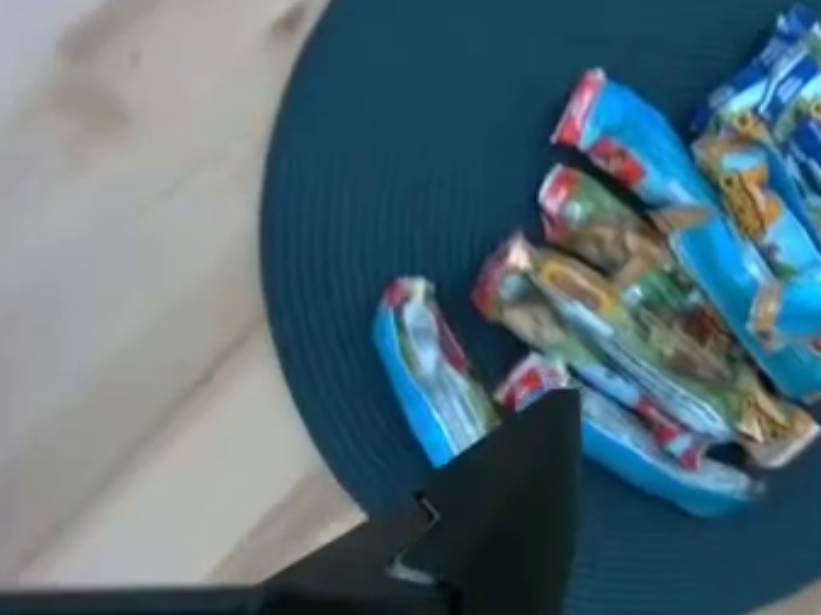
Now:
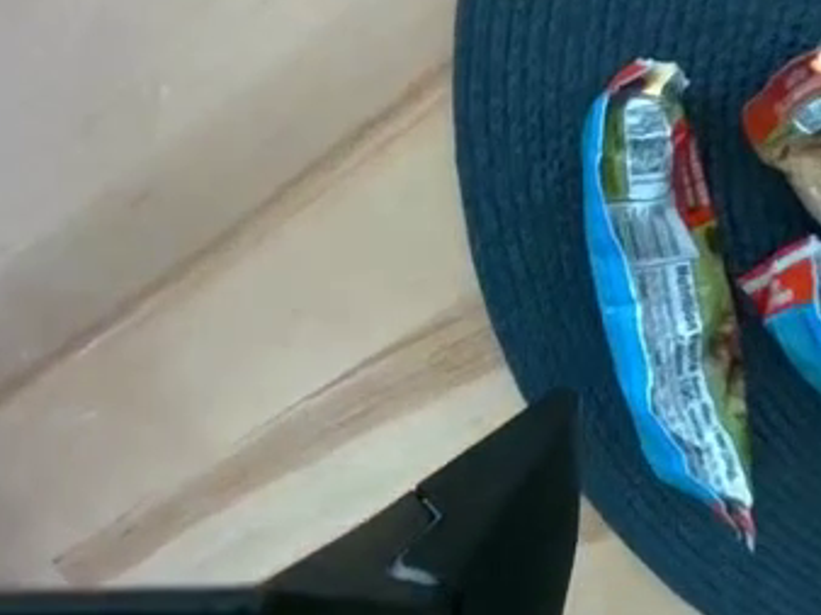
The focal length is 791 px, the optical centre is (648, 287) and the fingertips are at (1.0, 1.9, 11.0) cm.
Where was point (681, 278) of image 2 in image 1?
[462, 402]
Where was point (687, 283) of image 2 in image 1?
[466, 404]
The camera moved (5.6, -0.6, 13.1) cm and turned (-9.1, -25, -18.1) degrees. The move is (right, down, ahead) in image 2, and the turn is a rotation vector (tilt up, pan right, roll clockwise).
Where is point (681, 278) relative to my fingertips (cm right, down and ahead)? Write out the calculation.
In image 1: (462, 402)
Lens distortion: small
With the camera's turn undone = (462, 402) rotated by (9.1, 25, 18.1) degrees = (802, 267)
Disparity in x = 802 - 681 = 121 px
Pixels from centre = 802 - 648 = 154 px
Depth = (focal length * move right - pixels from centre * move ahead) / disparity = (791 * 5.6 - 154 * 13.1) / 121 = (4429.6 - 2017.4) / 121 = 2412.2 / 121 = 19.9 cm
Right of the camera = (x - centre x) * depth / focal length = (681 - 648) * 19.9 / 791 = 0.8 cm
Down from the camera = (y - centre y) * depth / focal length = (278 - 287) * 19.9 / 791 = -0.2 cm
From the fingertips = (right, down, depth) - fingertips = (0.8, -0.2, 19.9) - (1.0, 1.9, 11.0) = (-0.2, -2.1, 8.9) cm
Between the fingers? no
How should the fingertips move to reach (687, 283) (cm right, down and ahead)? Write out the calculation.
In image 1: (466, 404)
Lens distortion: small
With the camera's turn undone = (466, 404) rotated by (9.1, 25, 18.1) degrees = (805, 270)
Disparity in x = 805 - 687 = 118 px
Pixels from centre = 805 - 648 = 157 px
Depth = (focal length * move right - pixels from centre * move ahead) / disparity = (791 * 5.6 - 157 * 13.1) / 118 = (4429.6 - 2056.7) / 118 = 2372.9 / 118 = 20.1 cm
Right of the camera = (x - centre x) * depth / focal length = (687 - 648) * 20.1 / 791 = 1.0 cm
Down from the camera = (y - centre y) * depth / focal length = (283 - 287) * 20.1 / 791 = -0.1 cm
From the fingertips = (right, down, depth) - fingertips = (1.0, -0.1, 20.1) - (1.0, 1.9, 11.0) = (0.0, -2.0, 9.1) cm
Between the fingers? no
